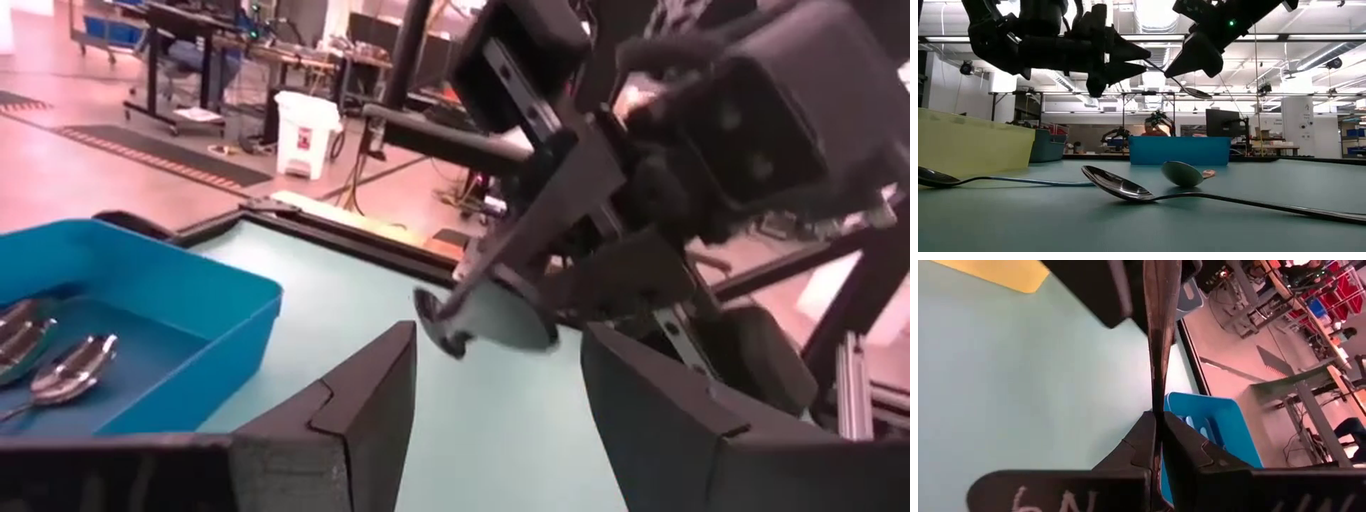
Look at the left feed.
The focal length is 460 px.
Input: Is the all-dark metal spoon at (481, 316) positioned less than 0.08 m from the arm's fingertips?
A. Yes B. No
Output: A.
